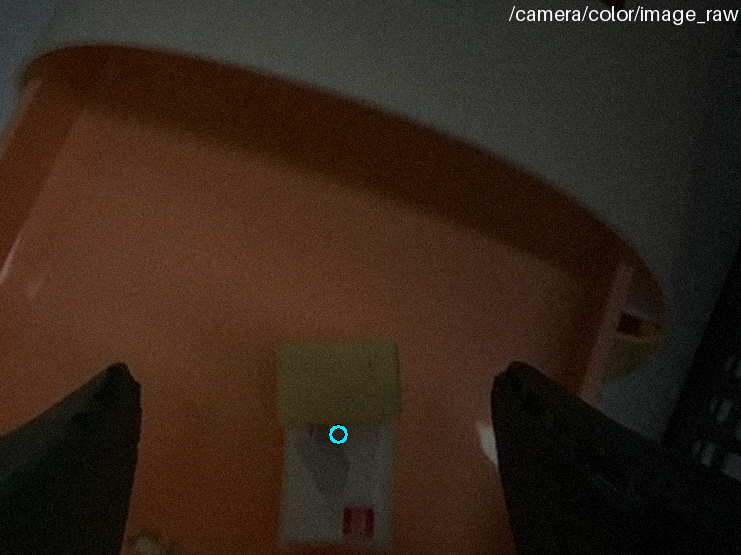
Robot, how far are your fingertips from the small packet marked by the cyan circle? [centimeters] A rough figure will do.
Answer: About 7 centimeters straight-line.
